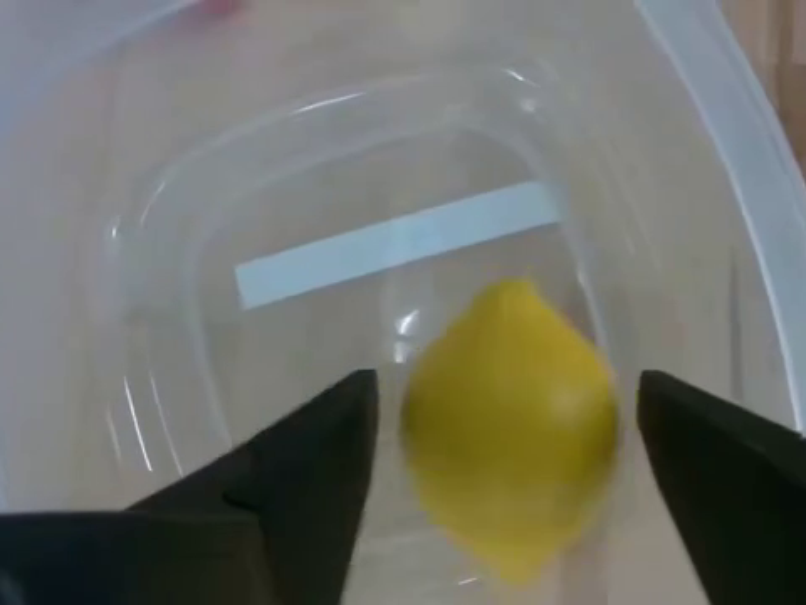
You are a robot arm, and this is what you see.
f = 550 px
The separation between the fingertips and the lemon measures 1 centimeter.
